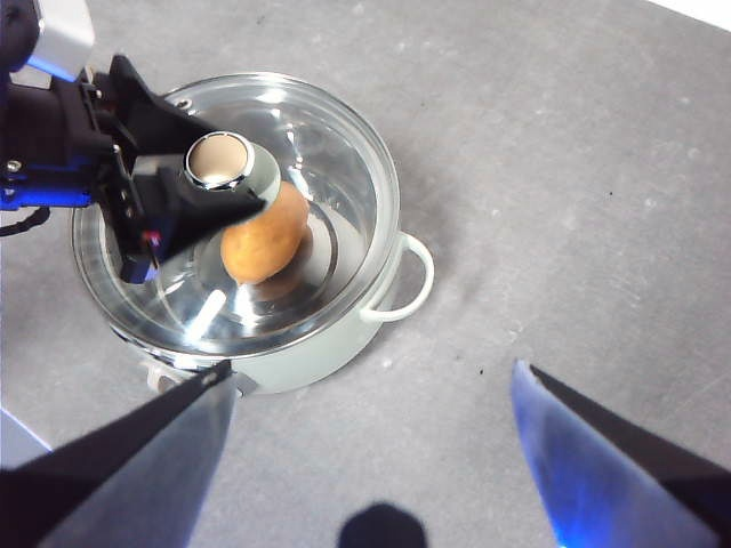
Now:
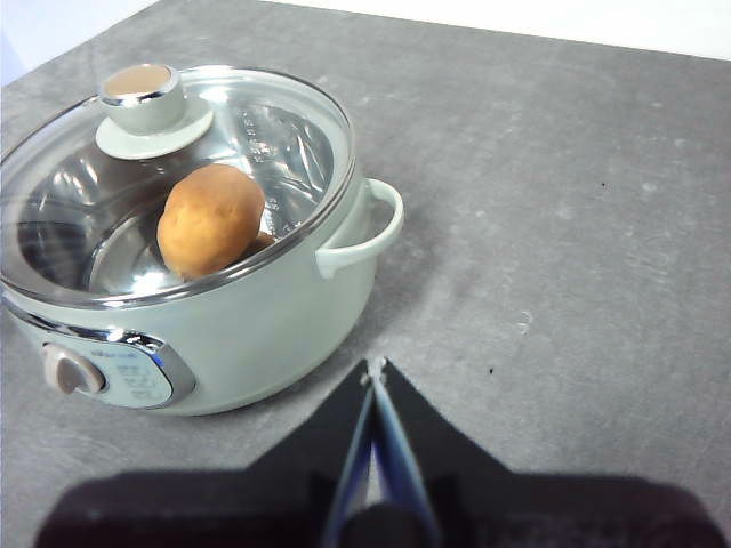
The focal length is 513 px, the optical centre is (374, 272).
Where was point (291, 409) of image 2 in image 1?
[323, 386]
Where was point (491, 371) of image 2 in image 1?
[481, 372]
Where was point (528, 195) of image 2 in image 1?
[541, 197]
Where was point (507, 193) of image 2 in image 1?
[523, 192]
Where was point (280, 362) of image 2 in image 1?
[321, 370]
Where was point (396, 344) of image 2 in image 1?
[409, 338]
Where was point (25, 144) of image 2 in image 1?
hidden
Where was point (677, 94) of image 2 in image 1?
[708, 88]
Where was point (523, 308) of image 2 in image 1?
[516, 317]
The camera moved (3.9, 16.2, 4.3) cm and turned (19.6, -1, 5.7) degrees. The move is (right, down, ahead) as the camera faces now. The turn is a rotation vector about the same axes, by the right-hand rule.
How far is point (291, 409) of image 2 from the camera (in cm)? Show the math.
Match in image 1: (323, 386)
Lens distortion: small
Without the rotation = (323, 386) rotated by (-19.6, 1, -5.7) degrees = (348, 599)
Shift in y = 599 − 409 = 190 px
Pixels from centre = 599 − 272 = 327 px
Depth = (focal length × move down − pixels from centre × move ahead) / shift = (513 × 16.2 − 327 × 4.3) / 190 = (8310.6 − 1406.1) / 190 = 6904.5 / 190 = 36.3 cm
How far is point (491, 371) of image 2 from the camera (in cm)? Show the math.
Match in image 1: (481, 372)
Lens distortion: small
Without the rotation = (481, 372) rotated by (-19.6, 1, -5.7) degrees = (526, 562)
Shift in y = 562 − 371 = 191 px
Pixels from centre = 562 − 272 = 290 px
Depth = (focal length × move down − pixels from centre × move ahead) / shift = (513 × 16.2 − 290 × 4.3) / 191 = (8310.6 − 1247) / 191 = 7063.6 / 191 = 37.0 cm
